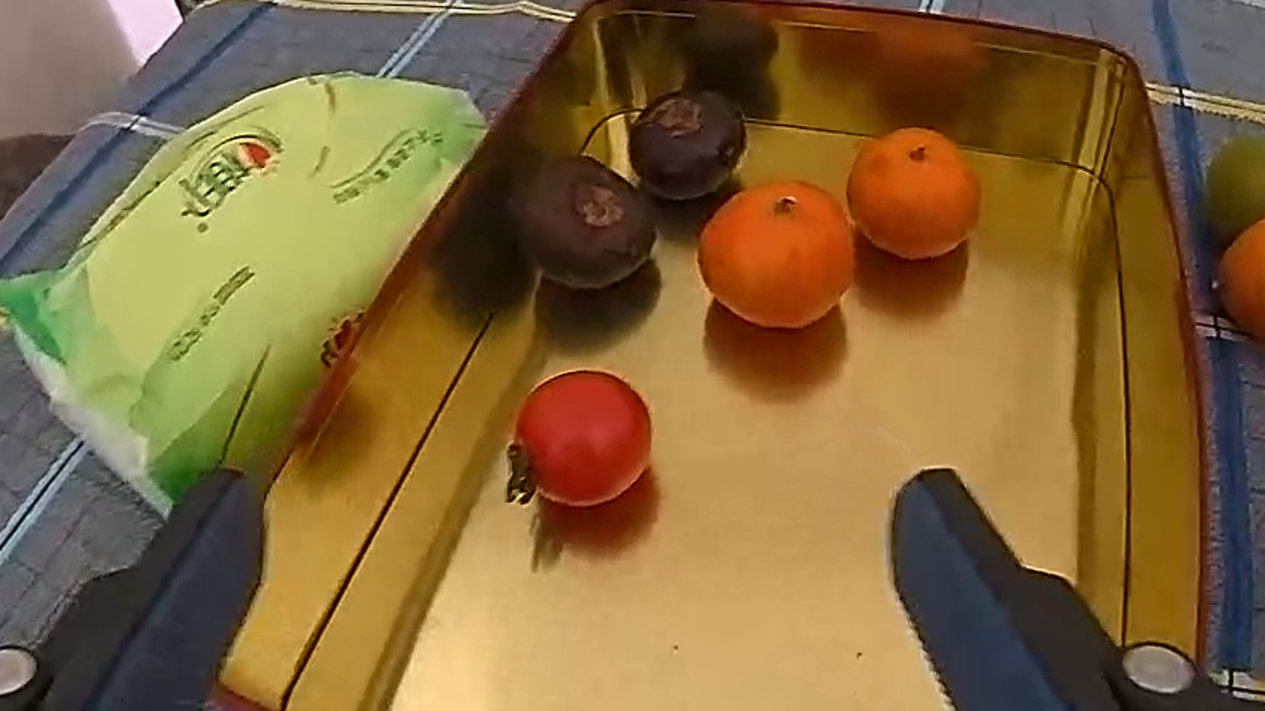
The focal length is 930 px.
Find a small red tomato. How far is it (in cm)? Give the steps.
Pixel: (578, 447)
Endpoints: (514, 436), (650, 441)
Apparent size = √((650 − 514)² + (441 − 436)²) = 136 px
Real size ≈ 3.0 cm
Depth = focal length × real size / apparent size = 930 × 3.0 / 136 = 20.5 cm
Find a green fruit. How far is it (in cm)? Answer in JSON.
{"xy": [1253, 177], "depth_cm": 22.0}
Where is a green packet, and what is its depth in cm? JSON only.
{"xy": [203, 305], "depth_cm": 20.6}
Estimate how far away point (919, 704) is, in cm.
16.6
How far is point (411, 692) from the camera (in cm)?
18.5
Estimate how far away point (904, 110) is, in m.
0.287
